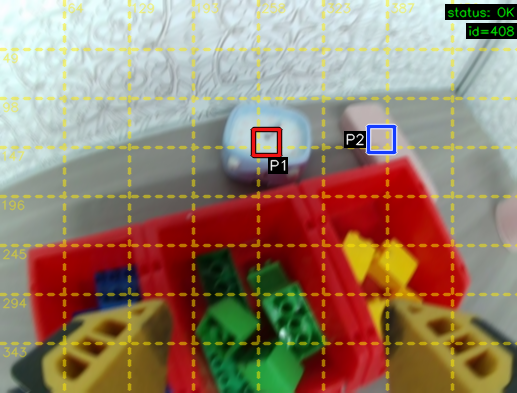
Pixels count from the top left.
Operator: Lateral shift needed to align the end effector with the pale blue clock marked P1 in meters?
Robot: left 0.006
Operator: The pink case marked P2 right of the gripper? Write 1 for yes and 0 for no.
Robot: 1
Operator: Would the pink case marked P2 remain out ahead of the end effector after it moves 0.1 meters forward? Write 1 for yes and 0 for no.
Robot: 1
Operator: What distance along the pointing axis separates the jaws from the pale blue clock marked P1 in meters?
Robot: 0.212
